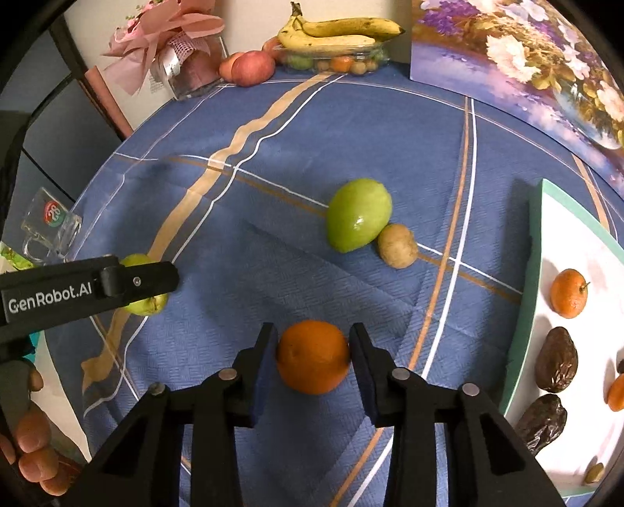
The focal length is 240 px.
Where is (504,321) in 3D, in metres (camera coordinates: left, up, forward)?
(-0.124, -0.035, 0.113)

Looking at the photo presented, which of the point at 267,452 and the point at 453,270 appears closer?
the point at 267,452

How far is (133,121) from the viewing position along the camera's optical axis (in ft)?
2.824

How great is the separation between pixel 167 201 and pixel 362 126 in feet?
0.694

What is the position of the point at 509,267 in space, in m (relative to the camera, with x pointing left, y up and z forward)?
(-0.140, 0.000, 0.125)

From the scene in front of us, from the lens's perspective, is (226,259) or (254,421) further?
(226,259)

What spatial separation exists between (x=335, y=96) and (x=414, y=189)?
0.177 m

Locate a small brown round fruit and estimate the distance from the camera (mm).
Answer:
[398, 246], 128 mm

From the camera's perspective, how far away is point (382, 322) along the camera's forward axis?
0.426 feet

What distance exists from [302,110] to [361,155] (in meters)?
0.112

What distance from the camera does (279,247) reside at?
16.1cm

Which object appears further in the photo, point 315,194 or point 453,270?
point 315,194

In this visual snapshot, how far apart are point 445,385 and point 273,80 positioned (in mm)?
449

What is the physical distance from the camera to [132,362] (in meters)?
0.142

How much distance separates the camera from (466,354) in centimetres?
11.2

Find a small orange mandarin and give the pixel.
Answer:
[568, 293]

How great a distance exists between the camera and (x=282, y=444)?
0.356ft

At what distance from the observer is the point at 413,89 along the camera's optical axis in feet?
0.768

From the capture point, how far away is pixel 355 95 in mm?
237

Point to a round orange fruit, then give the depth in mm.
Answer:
[313, 357], 101 mm
